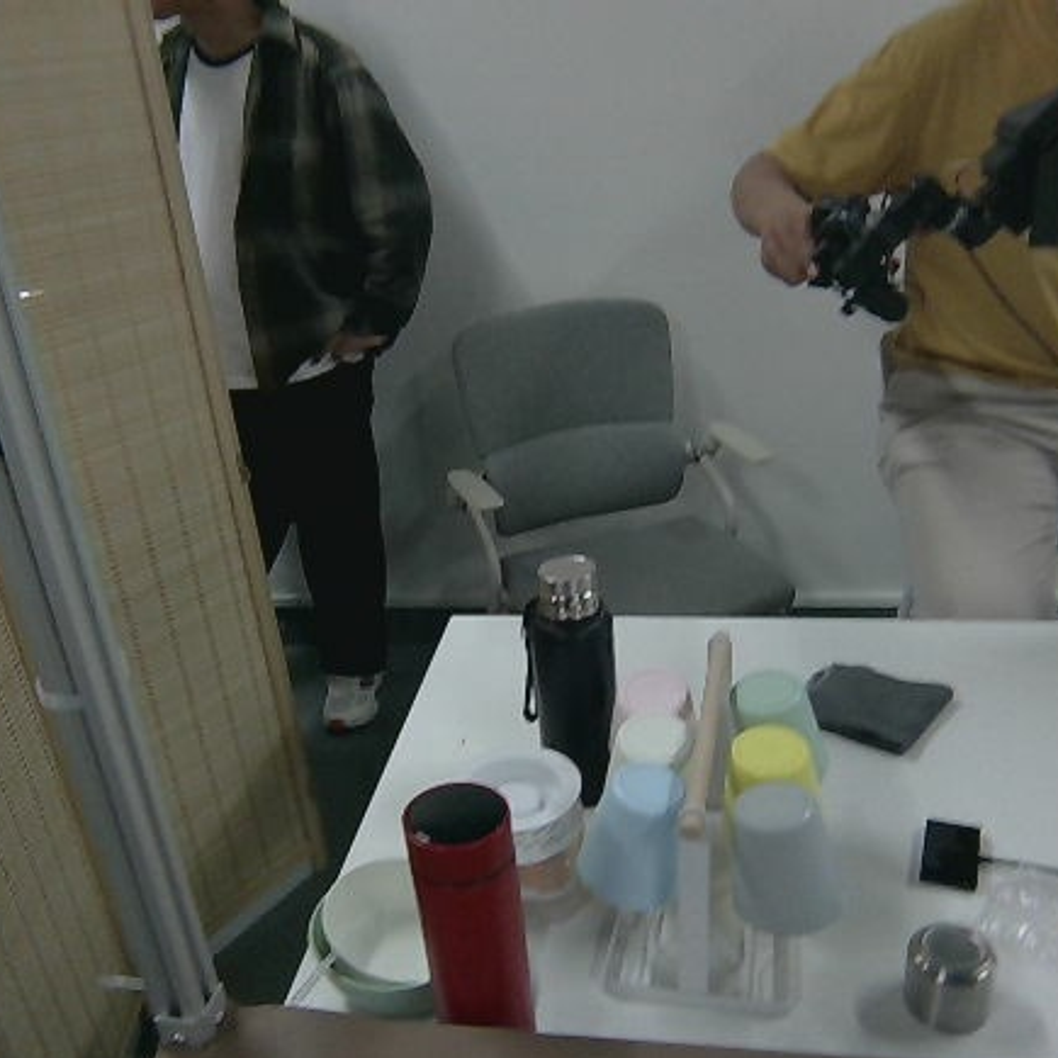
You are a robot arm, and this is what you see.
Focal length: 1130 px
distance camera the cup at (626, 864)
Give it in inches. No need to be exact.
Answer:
30 in
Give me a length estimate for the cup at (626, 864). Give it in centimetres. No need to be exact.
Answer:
10 cm
